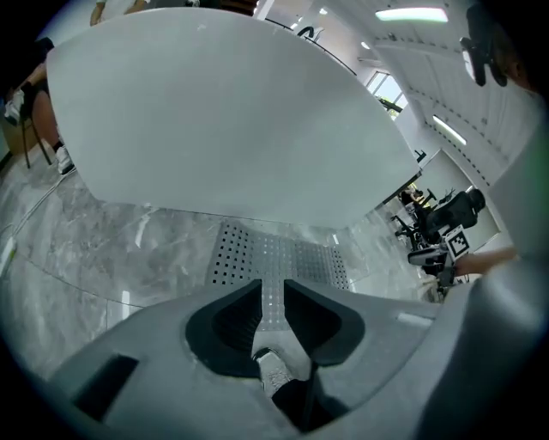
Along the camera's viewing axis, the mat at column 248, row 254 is 463 mm out.
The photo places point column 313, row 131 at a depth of 278 mm.
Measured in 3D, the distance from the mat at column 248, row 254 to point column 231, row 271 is 87 mm.
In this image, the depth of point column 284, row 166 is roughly 364 mm.
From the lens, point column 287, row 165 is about 363 mm away.
